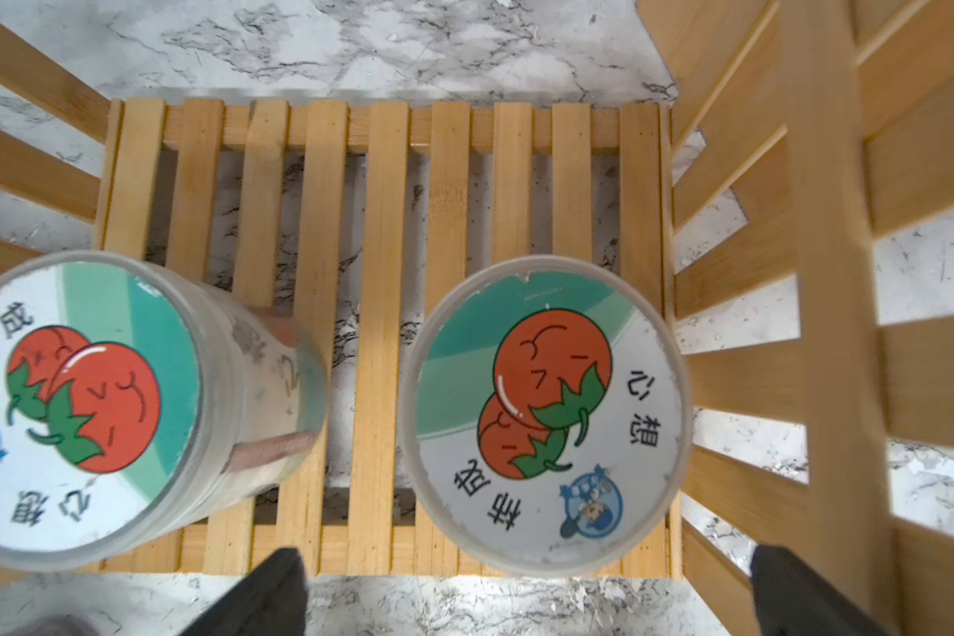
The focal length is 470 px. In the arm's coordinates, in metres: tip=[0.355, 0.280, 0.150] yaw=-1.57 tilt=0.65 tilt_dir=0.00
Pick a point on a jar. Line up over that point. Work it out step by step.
Jar: at (543, 415)
Going straight down, the gripper lands at: (519, 537)
Offset right in the picture ≈ 0.007 m
Offset up in the picture ≈ 0.031 m
Picture right, in the arm's axes = (cos(yaw), sin(yaw)) = (cos(-1.57), sin(-1.57)) = (0.001, -1.000)
Picture up, in the arm's axes = (-sin(yaw), cos(yaw)) = (1.000, 0.001)
Move = offset right × picture right + offset up × picture up = 0.007 × (0.001, -1.000) + 0.031 × (1.000, 0.001) = (0.031, -0.007) m
Target = tip + move = (0.355, 0.280) + (0.031, -0.007) = (0.386, 0.273) m
Distance to move = √(0.031² + (-0.007)²) = 0.032 m
Already lined up (within 0.02 m)? 0.032 ≥ 0.02, so no
